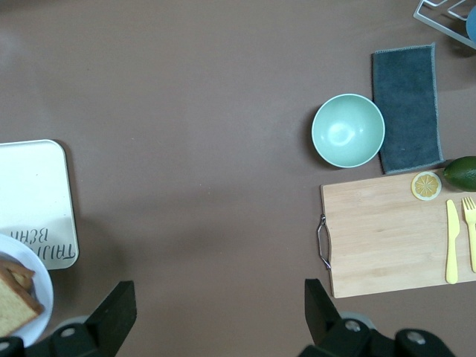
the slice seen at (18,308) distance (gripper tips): 437mm.
